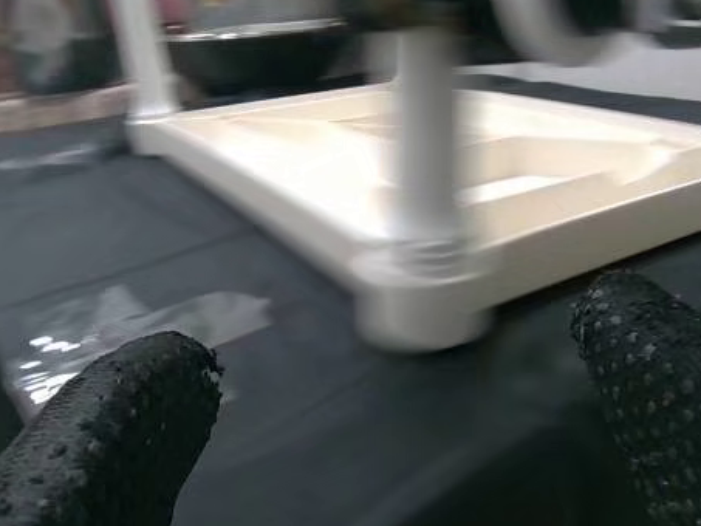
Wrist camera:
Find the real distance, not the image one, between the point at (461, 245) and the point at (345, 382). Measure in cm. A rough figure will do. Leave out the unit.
7
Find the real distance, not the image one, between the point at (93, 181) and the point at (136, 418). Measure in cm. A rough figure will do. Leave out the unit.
54
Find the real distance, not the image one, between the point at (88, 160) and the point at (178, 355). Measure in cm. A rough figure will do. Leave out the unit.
61
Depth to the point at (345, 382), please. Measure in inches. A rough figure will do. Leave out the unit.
10
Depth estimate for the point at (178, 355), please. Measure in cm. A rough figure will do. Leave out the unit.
9
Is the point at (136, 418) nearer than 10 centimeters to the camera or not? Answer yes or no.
Yes.
